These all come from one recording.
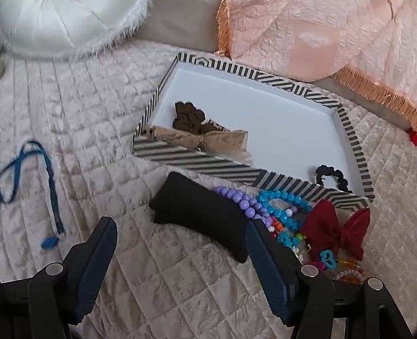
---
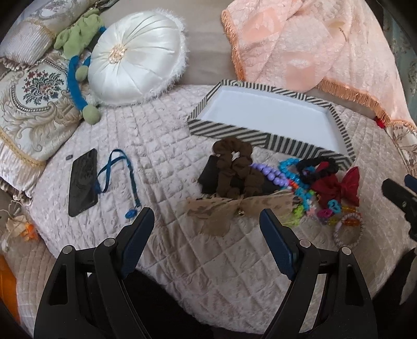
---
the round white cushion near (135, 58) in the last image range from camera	355 mm
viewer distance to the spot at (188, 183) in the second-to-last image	233 mm
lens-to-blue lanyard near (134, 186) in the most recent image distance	227 mm
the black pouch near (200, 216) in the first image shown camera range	216 mm
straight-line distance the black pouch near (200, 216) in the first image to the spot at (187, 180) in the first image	39 mm
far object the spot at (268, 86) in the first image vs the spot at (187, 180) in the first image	the spot at (268, 86) in the first image
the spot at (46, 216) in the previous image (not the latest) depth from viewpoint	206 mm
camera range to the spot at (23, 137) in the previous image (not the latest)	256 mm
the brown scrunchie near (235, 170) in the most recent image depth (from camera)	178 mm
